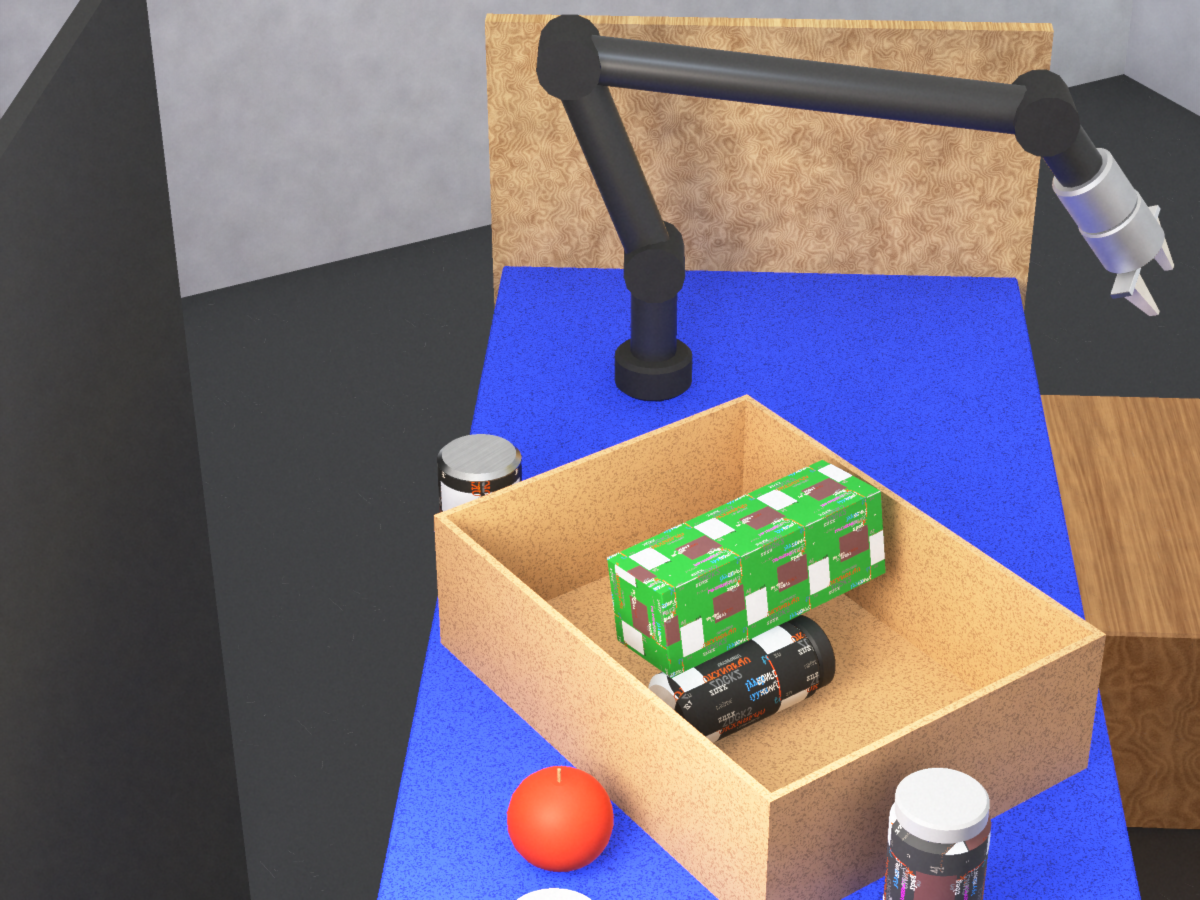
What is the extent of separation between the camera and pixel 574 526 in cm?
182.3

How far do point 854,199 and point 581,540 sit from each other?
598 mm

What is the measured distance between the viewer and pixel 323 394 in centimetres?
395.2

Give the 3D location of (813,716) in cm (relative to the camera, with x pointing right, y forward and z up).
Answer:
(15.9, 171.8, -19.8)

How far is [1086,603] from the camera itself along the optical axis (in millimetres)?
2899

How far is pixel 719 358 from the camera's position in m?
2.171

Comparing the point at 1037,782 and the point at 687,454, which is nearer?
the point at 1037,782

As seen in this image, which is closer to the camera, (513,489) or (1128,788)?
(513,489)

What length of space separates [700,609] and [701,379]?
0.520 meters

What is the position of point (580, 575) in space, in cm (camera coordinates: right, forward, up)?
(-1.6, 185.2, -10.0)

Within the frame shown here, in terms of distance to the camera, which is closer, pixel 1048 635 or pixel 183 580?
pixel 1048 635

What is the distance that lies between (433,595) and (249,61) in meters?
1.159

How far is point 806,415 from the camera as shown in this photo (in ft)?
6.839

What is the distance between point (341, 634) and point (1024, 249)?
4.689 feet

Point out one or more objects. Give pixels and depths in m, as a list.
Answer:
- box (746, 567): 1.663 m

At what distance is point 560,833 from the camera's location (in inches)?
60.71

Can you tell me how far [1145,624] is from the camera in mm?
2861

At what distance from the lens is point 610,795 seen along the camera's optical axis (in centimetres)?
164.3
